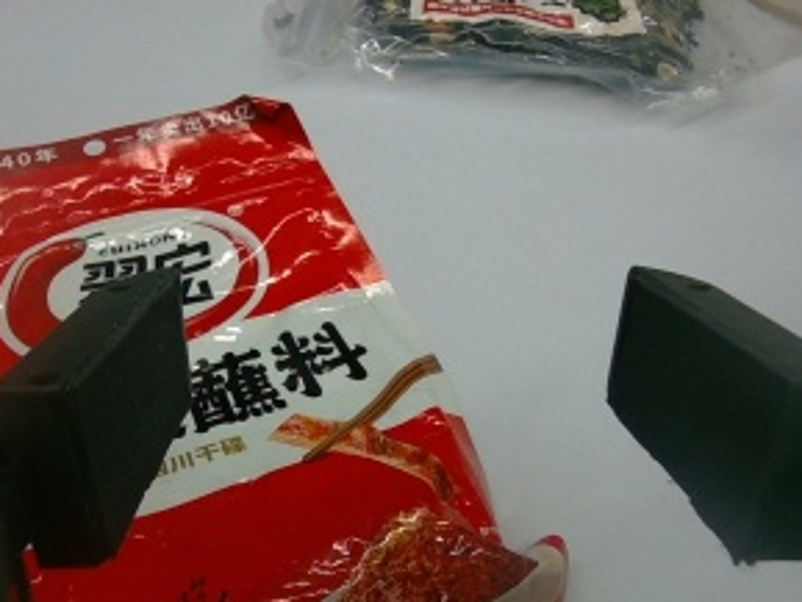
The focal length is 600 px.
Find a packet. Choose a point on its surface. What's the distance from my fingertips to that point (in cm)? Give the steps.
Where the fingertips would meet: pixel (389, 307), depth ≈ 10.8 cm
Packet: pixel (664, 48), depth ≈ 29.8 cm
Forward = object depth − fingertip depth = 29.8 − 10.8 = 19.0 cm
Right of the fingertips ≈ 14.6 cm
Down from the fingertips ≈ -13.8 cm
Straight-line distance = √(forward² + right² + down²) = √(19.0² + 14.6² + (-13.8)²) = 27.7 cm
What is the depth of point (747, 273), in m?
0.226
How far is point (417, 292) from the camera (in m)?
0.211
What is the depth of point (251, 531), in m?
0.137
